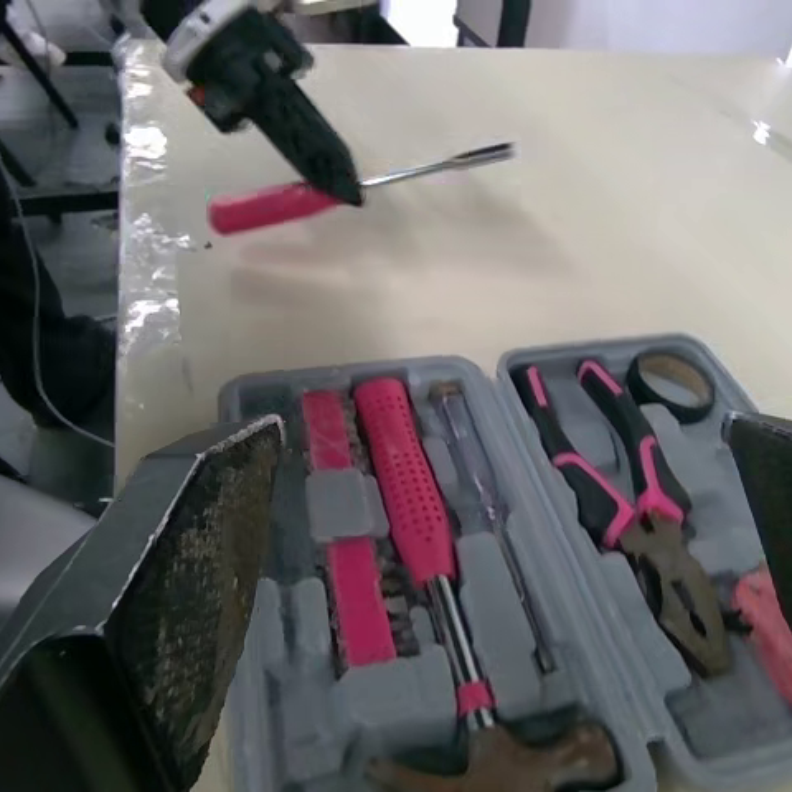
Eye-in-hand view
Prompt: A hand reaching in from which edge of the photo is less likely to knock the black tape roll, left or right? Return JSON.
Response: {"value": "left"}

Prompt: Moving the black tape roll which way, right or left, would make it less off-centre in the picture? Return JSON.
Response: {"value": "left"}

